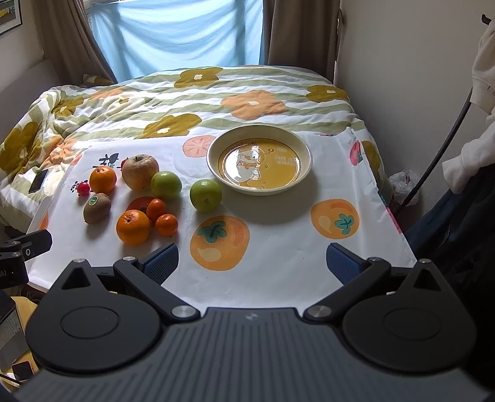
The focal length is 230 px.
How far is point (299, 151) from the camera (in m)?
0.457
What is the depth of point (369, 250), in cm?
31.3
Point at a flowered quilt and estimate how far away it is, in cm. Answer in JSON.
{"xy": [69, 119], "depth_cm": 92.8}
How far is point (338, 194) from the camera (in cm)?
40.3
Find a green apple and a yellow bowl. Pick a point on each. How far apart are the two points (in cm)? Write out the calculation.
Green apple: pixel (205, 193), depth ≈ 35.2 cm
Yellow bowl: pixel (265, 159), depth ≈ 45.7 cm
Gap in the image plane ≈ 11.9 cm
Depth gap = 45.7 - 35.2 = 10.5 cm
Straight-line distance = √(gap in the image plane² + depth gap²) = √(11.9² + 10.5²) = 15.9 cm
